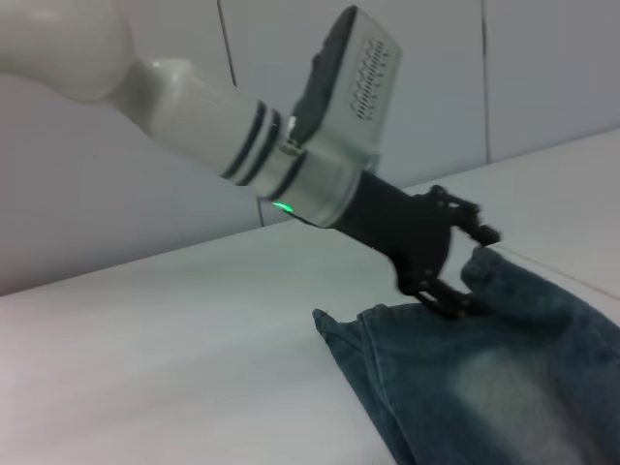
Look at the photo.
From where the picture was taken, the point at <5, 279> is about 29.2 in away.
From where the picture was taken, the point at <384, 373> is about 18.0 in away.
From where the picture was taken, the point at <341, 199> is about 15.9 in away.
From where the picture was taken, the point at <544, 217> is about 27.9 in away.
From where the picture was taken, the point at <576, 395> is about 15.7 in away.
